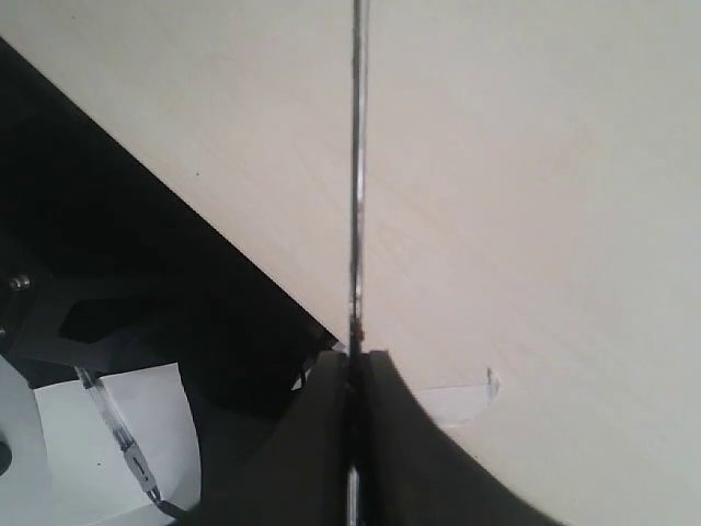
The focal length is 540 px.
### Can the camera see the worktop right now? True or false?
True

